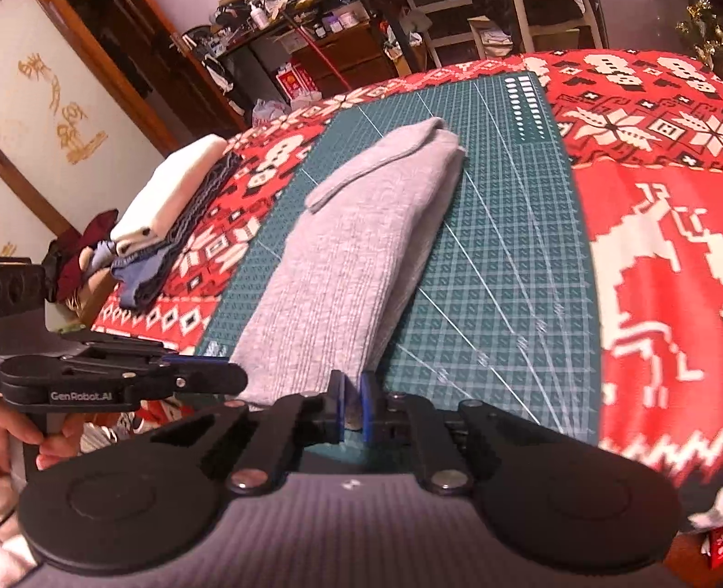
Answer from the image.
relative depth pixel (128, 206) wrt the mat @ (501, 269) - 121.0cm
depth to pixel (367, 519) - 4.6cm
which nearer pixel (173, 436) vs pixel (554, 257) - pixel (173, 436)
